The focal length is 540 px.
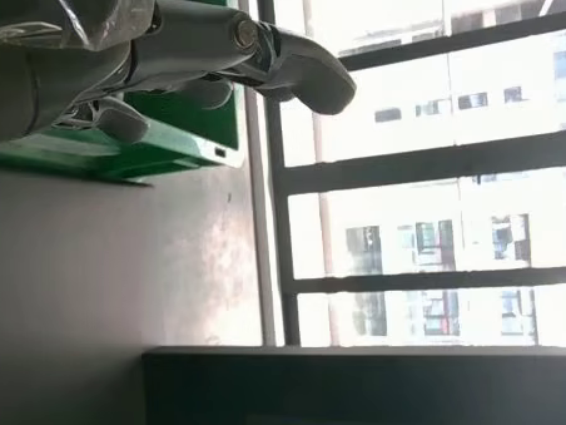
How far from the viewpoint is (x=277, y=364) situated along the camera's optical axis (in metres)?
0.405

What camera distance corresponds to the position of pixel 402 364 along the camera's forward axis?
0.381 meters

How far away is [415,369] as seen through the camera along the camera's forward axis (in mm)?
378

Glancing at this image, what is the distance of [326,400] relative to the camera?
15.45 inches

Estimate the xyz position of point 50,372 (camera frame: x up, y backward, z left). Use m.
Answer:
(-0.104, -0.329, 0.150)

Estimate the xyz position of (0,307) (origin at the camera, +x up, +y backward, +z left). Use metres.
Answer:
(-0.055, -0.294, 0.165)

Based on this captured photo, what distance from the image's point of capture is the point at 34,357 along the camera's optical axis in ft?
1.041

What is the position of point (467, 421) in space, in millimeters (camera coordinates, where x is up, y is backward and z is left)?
(-138, -366, -120)

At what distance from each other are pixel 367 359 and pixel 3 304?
9.68 inches

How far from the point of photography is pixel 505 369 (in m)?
0.363

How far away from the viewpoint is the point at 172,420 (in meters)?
0.427

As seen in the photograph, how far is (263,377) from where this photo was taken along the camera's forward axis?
40.7 cm

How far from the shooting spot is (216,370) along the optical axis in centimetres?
41.9
